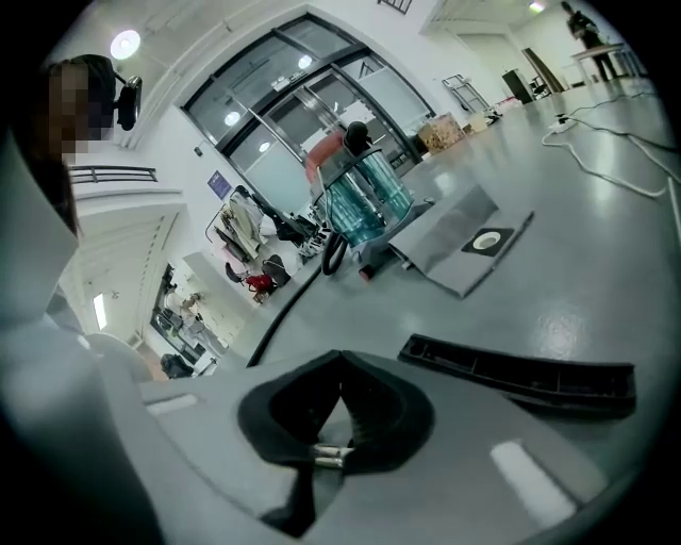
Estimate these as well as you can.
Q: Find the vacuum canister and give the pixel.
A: (x=362, y=197)
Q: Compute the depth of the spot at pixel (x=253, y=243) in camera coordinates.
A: The spot at pixel (x=253, y=243) sits about 209cm away.
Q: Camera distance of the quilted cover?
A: I don't see the quilted cover anywhere in the frame.
